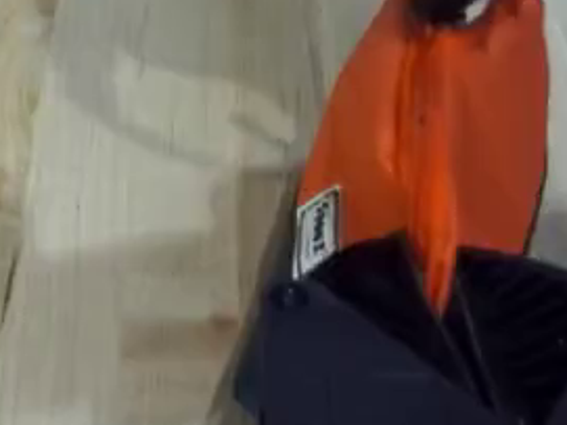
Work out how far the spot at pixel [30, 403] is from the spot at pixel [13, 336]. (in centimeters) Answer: ~2.7 cm.
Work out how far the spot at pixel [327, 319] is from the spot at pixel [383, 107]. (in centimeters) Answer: ~8.0 cm.
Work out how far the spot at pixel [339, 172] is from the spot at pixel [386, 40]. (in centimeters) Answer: ~4.1 cm.
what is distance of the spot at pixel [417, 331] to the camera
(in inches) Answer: ~6.5 in.
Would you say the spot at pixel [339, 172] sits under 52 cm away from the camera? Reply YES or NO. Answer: YES.
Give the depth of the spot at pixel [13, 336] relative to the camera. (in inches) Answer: ~11.3 in.
